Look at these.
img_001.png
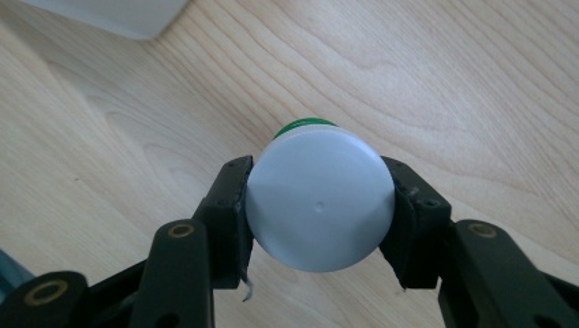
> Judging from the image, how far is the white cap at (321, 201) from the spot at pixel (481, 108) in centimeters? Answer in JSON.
{"answer_cm": 12.9}
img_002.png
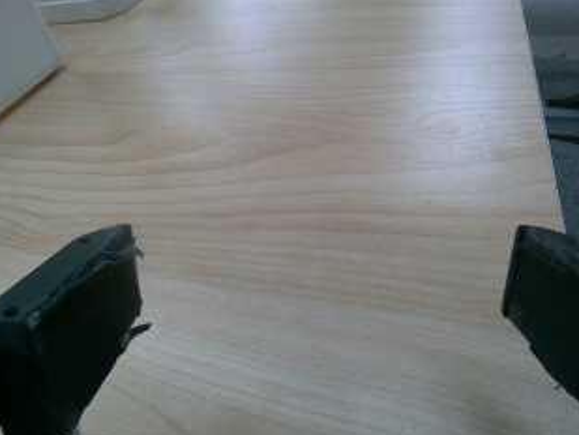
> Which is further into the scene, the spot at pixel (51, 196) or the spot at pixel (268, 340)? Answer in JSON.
{"answer": "spot at pixel (51, 196)"}
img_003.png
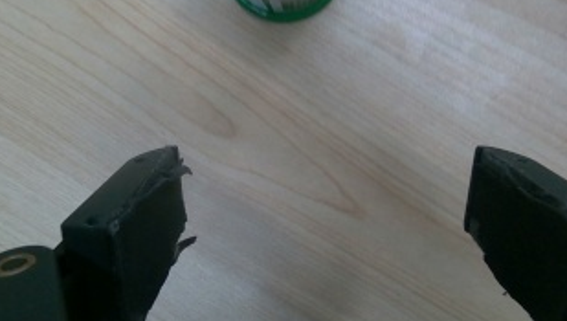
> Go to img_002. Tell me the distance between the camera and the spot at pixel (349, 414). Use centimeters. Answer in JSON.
{"answer_cm": 11.1}
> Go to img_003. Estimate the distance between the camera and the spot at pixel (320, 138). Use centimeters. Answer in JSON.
{"answer_cm": 13.3}
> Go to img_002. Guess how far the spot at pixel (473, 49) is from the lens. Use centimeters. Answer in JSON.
{"answer_cm": 23.1}
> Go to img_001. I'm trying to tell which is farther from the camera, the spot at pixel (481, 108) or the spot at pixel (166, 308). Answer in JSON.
{"answer": "spot at pixel (481, 108)"}
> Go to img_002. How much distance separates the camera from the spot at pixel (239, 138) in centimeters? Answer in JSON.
{"answer_cm": 20.5}
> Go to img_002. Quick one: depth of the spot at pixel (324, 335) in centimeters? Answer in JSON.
{"answer_cm": 12.7}
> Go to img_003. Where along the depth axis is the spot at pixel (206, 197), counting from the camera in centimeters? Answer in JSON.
{"answer_cm": 13.8}
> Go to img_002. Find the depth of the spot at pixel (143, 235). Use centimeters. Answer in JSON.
{"answer_cm": 16.9}
